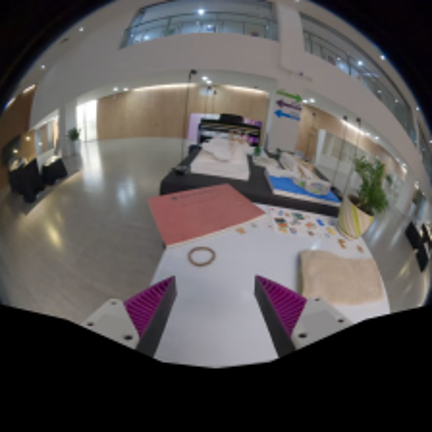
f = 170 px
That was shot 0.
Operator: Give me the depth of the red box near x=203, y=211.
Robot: 57.4 cm
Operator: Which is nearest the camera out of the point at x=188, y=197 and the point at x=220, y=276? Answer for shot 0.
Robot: The point at x=220, y=276
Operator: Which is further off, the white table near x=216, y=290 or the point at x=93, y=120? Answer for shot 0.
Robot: The point at x=93, y=120
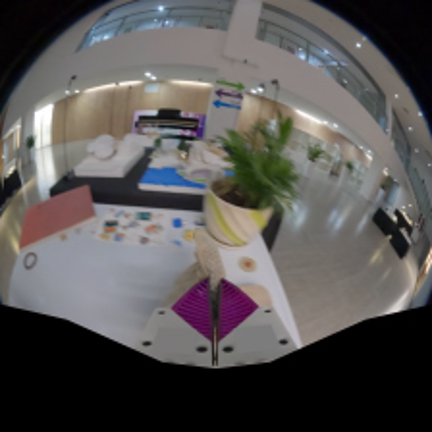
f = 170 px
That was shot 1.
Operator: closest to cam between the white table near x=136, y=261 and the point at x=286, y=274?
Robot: The white table near x=136, y=261
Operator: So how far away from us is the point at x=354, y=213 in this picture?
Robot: 323.9 cm
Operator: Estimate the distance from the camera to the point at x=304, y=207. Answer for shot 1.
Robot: 274.3 cm
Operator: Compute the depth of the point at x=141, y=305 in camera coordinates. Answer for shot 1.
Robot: 27.5 cm
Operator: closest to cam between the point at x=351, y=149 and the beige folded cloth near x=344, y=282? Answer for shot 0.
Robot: The beige folded cloth near x=344, y=282
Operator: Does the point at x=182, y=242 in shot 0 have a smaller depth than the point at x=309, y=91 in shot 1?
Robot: Yes
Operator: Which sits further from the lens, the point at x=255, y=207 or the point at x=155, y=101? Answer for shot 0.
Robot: The point at x=155, y=101
